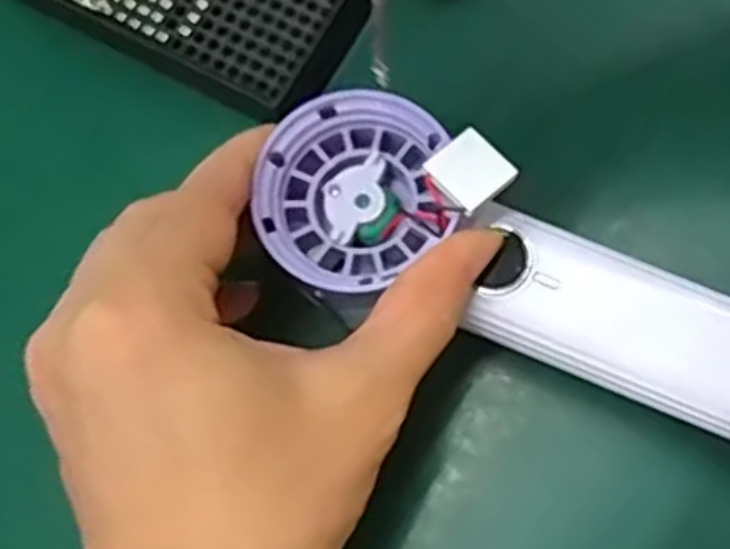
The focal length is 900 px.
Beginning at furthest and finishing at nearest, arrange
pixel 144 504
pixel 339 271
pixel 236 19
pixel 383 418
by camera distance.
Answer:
pixel 236 19 > pixel 339 271 > pixel 383 418 > pixel 144 504

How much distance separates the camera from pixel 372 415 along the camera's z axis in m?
0.235

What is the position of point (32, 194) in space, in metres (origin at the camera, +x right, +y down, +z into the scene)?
(-0.193, -0.045, 0.578)

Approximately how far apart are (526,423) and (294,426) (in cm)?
10.7

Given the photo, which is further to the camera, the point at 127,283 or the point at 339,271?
the point at 339,271

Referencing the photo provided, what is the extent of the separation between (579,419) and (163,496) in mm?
149

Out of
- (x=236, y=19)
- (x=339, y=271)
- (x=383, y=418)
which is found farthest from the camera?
(x=236, y=19)

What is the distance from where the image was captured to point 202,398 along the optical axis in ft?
0.713

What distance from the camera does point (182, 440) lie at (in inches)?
8.43

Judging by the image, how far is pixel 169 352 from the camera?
217 millimetres

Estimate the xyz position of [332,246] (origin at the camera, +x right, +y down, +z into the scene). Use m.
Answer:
(-0.009, -0.008, 0.279)

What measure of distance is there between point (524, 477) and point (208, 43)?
0.193 m

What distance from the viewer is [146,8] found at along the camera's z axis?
13.85 inches

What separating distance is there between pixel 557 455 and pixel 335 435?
105mm

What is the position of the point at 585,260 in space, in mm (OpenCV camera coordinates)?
(68, -4, 271)

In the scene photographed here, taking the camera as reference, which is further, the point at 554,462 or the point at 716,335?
the point at 554,462

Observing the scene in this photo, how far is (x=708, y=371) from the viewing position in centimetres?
25.7

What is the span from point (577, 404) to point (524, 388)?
0.020m

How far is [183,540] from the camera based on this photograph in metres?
0.213

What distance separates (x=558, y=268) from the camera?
0.888 feet

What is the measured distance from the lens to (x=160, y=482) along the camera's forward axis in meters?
0.213

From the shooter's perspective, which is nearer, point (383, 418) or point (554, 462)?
point (383, 418)

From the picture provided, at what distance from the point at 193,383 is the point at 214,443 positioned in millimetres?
15
